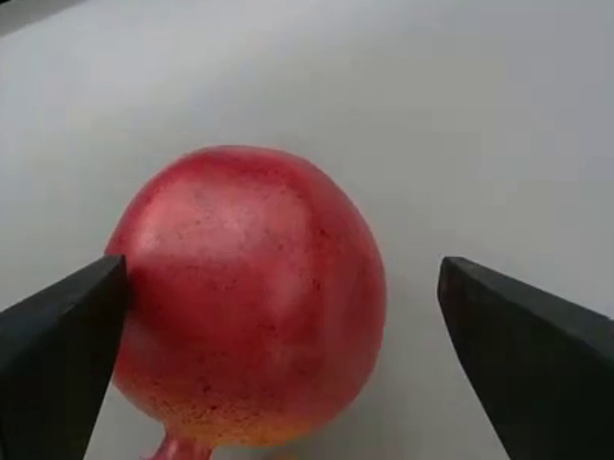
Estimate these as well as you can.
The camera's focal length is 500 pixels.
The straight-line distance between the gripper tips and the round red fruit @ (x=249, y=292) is 1 cm.
